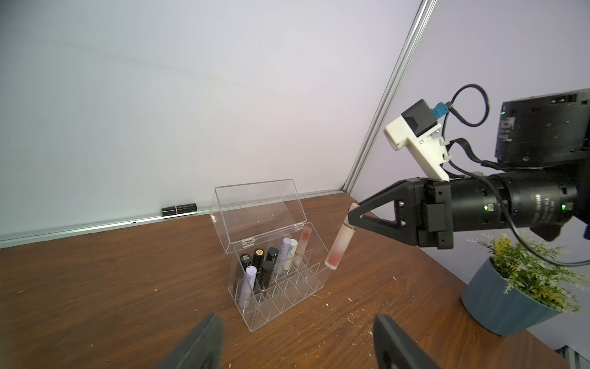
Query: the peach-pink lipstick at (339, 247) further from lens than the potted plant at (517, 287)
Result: nope
